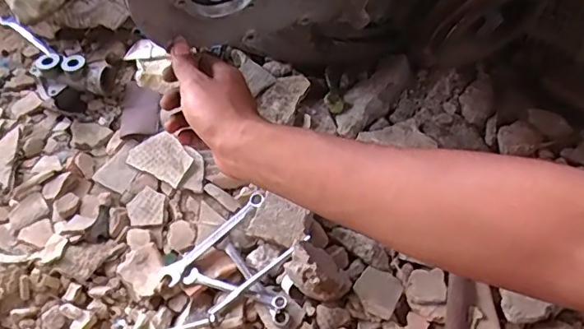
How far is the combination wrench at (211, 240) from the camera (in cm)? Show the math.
Edge pixels: (169, 277), (259, 192)
True span across the view ~ 14.8 cm
Span in pixels = sqrt((259 - 169)**2 + (277 - 192)**2) = 124 px
Focal length ~ 520 px
Depth = focal length * true span / span in pixels = 520 * 14.8 / 124 = 62.1 cm
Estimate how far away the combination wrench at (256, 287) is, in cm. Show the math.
Edge pixels: (286, 250), (285, 325)
True span across the view ~ 8.8 cm
Span in pixels = sqrt((286 - 285)**2 + (325 - 250)**2) = 75 px
Depth = focal length * true span / span in pixels = 520 * 8.8 / 75 = 61.0 cm
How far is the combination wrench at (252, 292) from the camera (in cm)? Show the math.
Edge pixels: (187, 274), (287, 303)
True span across the view ~ 12.0 cm
Span in pixels = sqrt((287 - 187)**2 + (303 - 274)**2) = 104 px
Depth = focal length * true span / span in pixels = 520 * 12.0 / 104 = 60.0 cm
